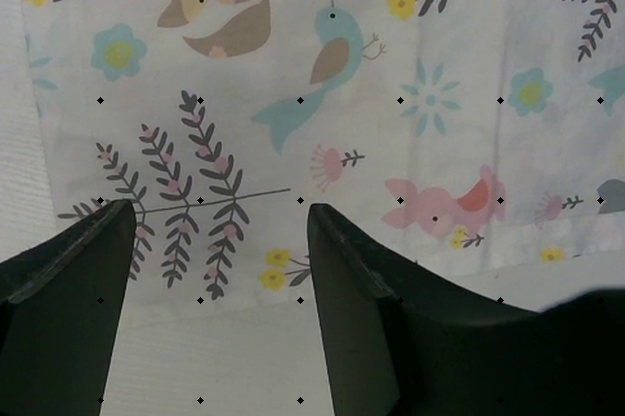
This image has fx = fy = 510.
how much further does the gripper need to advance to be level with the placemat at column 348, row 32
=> 130 millimeters
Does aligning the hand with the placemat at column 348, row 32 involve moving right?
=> yes
